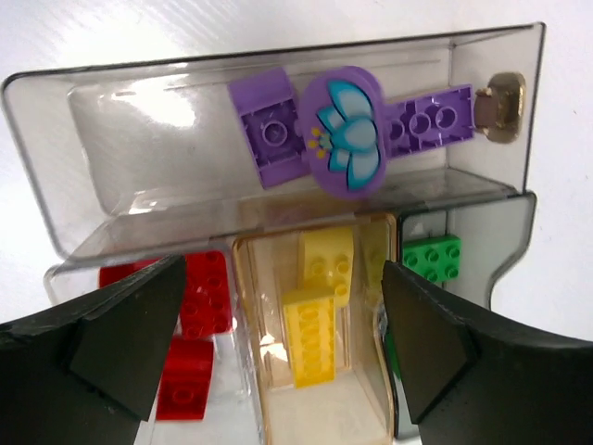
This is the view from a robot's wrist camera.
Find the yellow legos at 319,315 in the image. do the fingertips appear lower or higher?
higher

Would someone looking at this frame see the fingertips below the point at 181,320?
no

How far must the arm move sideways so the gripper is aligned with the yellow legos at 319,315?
2.0 cm right

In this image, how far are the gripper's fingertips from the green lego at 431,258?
about 14.2 cm

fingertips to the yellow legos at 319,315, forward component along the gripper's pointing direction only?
about 1.8 cm

